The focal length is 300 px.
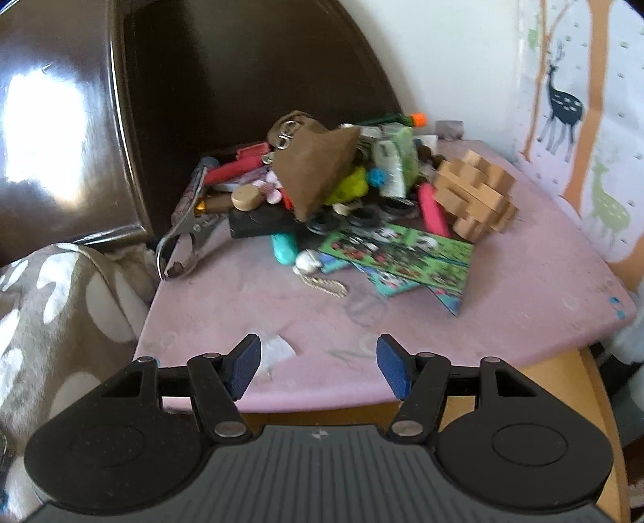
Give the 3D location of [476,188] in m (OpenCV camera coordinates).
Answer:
(0.134, -0.067, 0.225)

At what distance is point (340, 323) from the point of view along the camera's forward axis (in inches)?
8.45

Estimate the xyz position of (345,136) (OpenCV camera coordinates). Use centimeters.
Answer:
(1.9, -9.4, 20.1)

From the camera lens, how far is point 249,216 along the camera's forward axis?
0.253 meters

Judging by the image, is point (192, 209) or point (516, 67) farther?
point (516, 67)

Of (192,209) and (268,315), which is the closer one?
(268,315)

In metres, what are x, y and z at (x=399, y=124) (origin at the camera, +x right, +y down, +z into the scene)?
(0.114, -0.203, 0.380)

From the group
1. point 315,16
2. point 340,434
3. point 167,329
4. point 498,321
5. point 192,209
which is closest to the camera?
point 340,434

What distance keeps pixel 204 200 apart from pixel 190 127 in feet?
0.634

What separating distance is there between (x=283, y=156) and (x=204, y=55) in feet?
0.829

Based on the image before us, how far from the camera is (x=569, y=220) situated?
0.885 ft

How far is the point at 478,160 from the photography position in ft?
0.756

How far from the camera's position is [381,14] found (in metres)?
0.316

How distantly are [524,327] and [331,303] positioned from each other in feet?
0.505

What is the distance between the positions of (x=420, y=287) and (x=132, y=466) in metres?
0.223

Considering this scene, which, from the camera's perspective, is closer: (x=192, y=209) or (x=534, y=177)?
(x=192, y=209)

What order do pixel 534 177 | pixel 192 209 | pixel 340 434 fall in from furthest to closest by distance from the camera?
pixel 534 177, pixel 192 209, pixel 340 434

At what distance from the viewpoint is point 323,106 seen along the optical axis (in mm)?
397

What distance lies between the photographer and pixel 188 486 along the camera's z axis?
3.9cm

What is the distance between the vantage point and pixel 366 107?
399mm

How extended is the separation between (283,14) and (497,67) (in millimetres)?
356

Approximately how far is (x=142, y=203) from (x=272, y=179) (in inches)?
5.84

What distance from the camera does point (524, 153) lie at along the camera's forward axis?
0.362 m
